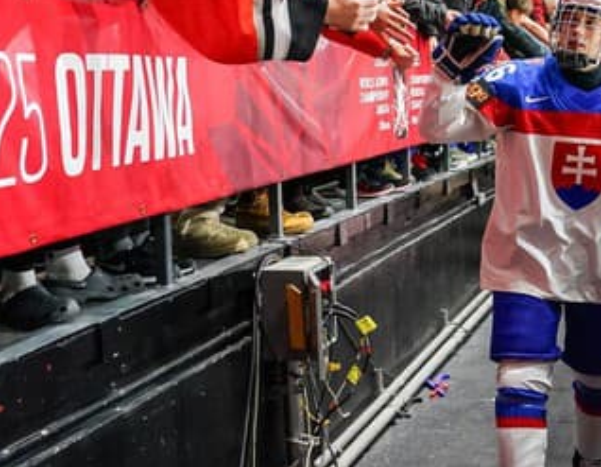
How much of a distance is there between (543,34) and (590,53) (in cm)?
475

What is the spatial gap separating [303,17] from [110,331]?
830mm

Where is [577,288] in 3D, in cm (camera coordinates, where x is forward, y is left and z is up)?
(370, -87, -17)

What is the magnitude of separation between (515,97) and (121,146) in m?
1.58

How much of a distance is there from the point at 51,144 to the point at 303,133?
67.7 inches

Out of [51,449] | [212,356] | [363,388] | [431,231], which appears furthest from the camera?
[431,231]

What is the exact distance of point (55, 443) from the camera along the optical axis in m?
2.42

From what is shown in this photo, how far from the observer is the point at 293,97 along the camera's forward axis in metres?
3.86

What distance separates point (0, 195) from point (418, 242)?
381cm

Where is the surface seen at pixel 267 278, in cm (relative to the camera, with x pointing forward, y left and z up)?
(356, 10, -13)

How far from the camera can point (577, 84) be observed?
147 inches

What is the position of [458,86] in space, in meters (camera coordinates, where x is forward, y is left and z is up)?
(3.75, -0.51, 0.47)

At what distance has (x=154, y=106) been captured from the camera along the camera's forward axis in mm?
2775

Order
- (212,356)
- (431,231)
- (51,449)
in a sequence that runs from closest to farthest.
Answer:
(51,449), (212,356), (431,231)

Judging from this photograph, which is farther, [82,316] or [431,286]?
[431,286]

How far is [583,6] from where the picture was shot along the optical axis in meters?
3.75

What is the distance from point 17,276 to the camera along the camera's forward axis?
2617 mm

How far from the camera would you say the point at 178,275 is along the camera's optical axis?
321cm

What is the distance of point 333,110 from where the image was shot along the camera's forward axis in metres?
4.37

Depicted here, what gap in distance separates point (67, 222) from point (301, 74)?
1715 mm

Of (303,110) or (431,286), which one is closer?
(303,110)

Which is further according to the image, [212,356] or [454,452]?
[454,452]

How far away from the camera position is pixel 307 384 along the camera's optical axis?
3831 mm
